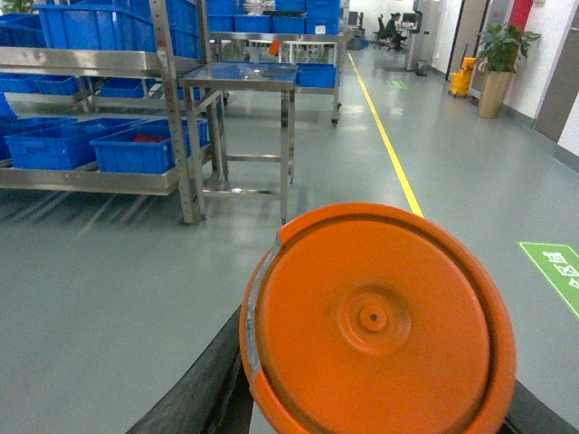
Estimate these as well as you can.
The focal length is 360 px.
* **distance the orange cap at pixel (375, 320) to the point at (64, 54):** 185.2 cm
* **distant one of the orange cap at pixel (375, 320), the point at (96, 61):** The point at (96, 61)
* **estimated depth of the point at (424, 306):** 6.7 cm
* **range to the point at (64, 54):** 147.9 cm
* **the point at (381, 401) camera depth:** 6.4 cm
* **depth of the point at (549, 252):** 190.6 cm
